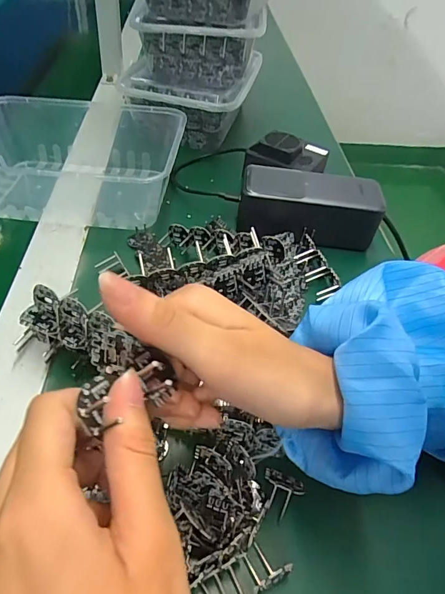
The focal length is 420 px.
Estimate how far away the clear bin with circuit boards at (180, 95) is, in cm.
51.7
